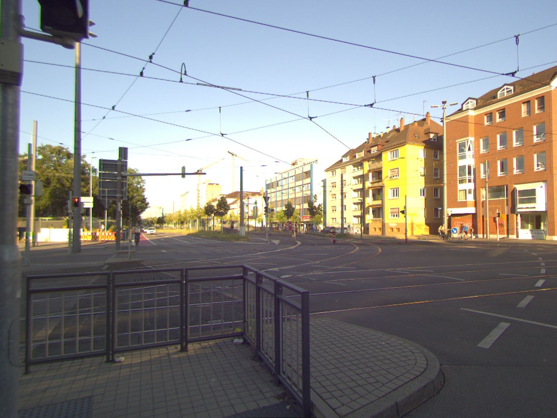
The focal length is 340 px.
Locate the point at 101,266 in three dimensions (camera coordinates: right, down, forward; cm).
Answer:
(-633, 198, 1234)

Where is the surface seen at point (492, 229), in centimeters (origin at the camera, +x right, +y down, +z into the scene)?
(2781, 252, 4415)

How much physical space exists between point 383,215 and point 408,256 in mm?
47774

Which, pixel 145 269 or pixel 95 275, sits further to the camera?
pixel 145 269

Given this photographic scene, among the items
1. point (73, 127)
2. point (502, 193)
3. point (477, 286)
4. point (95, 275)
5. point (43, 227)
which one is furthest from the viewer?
point (502, 193)

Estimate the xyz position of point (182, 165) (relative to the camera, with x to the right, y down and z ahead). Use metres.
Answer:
(-7.42, -3.23, 26.54)

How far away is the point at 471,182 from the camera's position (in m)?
47.0

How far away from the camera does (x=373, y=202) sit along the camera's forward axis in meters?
64.0

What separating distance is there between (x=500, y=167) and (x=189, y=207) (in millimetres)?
58574

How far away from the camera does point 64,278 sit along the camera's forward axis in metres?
9.90

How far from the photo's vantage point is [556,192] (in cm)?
3778

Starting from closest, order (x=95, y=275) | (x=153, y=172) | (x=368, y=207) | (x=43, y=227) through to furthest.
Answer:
(x=95, y=275) < (x=153, y=172) < (x=43, y=227) < (x=368, y=207)

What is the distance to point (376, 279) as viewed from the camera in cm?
949

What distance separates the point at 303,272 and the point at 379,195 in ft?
193

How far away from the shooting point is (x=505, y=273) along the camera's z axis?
1031cm

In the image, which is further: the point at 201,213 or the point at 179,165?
the point at 201,213

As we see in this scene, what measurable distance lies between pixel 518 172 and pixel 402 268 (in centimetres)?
3921

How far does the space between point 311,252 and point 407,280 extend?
29.4 ft

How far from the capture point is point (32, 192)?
13.3 meters

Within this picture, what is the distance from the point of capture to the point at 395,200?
192 ft

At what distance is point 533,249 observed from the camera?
19.6m

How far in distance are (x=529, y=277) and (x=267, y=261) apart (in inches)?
336

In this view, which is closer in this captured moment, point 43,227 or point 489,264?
point 489,264
